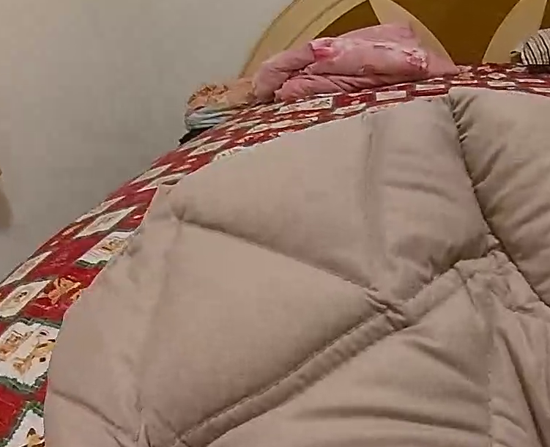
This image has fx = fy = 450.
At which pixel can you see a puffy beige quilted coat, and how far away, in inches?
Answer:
(400, 297), 4.2 inches
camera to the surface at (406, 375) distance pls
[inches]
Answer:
3.8
